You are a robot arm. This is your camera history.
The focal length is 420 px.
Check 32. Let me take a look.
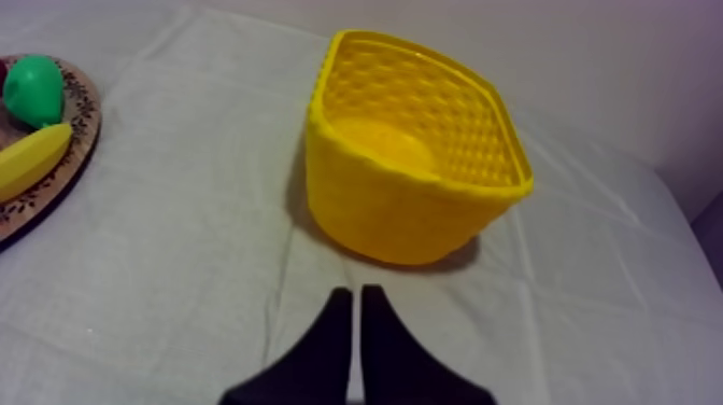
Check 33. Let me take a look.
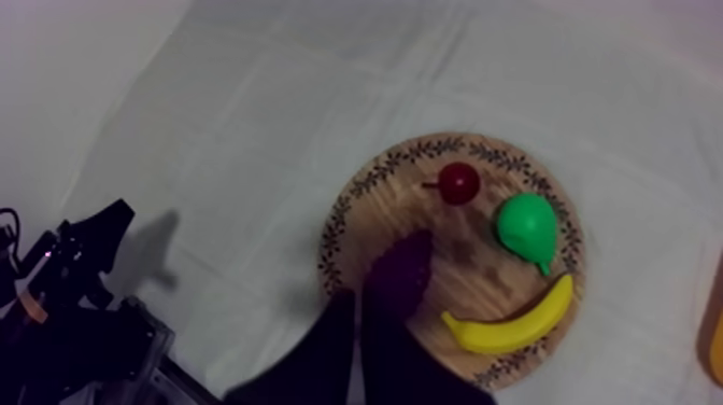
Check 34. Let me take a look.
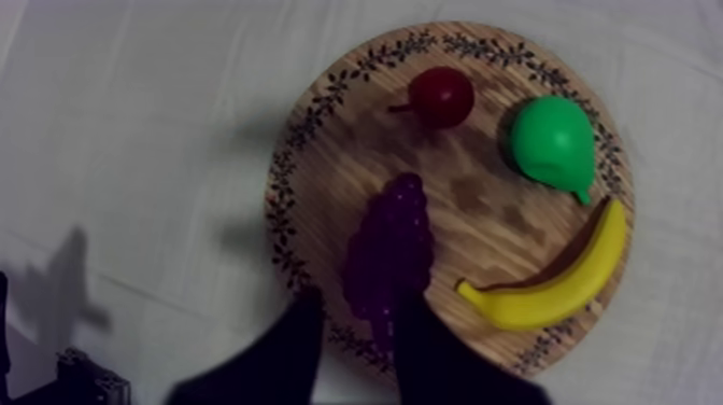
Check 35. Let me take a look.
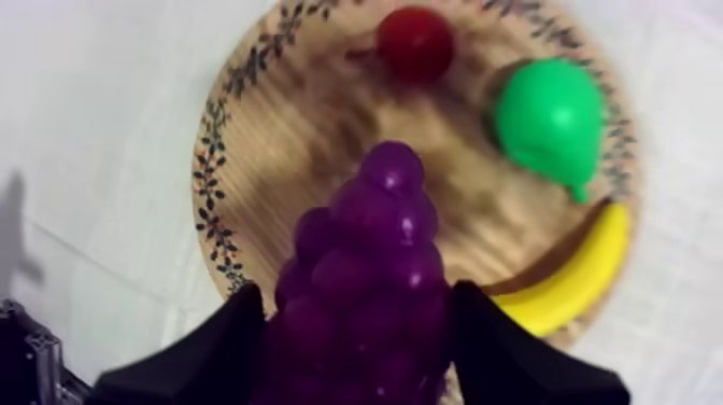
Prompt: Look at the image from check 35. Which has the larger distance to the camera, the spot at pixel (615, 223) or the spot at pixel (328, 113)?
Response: the spot at pixel (328, 113)

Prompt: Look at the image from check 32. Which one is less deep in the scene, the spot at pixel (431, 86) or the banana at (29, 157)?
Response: the banana at (29, 157)

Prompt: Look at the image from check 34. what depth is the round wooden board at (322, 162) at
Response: 32.9 centimeters

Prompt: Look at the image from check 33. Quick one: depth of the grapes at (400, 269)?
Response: 42.1 centimeters

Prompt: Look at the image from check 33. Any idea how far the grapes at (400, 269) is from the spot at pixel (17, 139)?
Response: 64.6 centimeters

